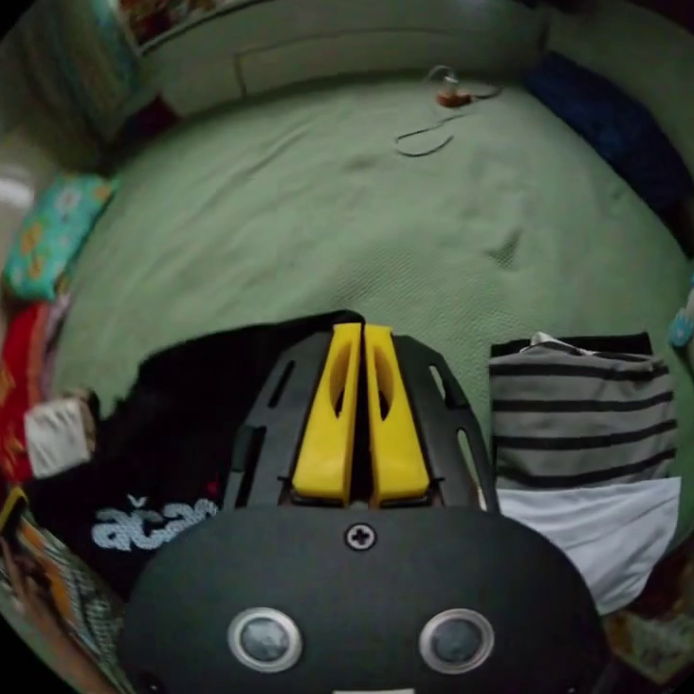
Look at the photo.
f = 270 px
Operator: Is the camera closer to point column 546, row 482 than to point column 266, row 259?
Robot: yes
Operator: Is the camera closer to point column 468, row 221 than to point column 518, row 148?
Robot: yes
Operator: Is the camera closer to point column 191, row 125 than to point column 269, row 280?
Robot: no
